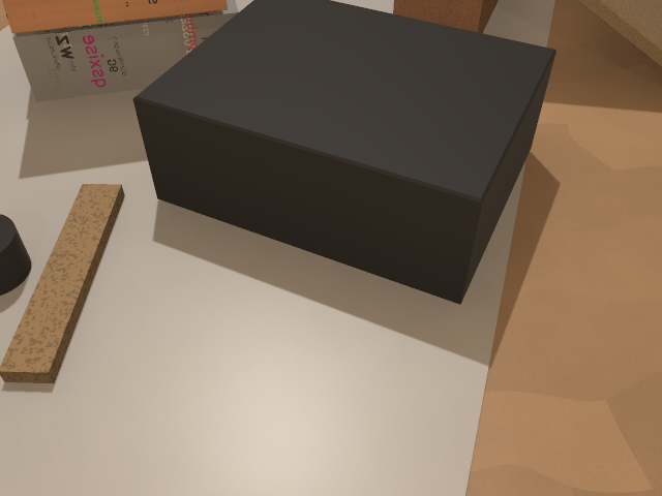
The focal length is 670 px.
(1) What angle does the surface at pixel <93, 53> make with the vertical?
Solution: 0°
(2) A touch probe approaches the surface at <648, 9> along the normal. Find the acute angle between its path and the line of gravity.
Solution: 29°
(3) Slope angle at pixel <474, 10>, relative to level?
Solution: 89°
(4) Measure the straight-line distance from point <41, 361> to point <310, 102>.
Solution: 11 cm
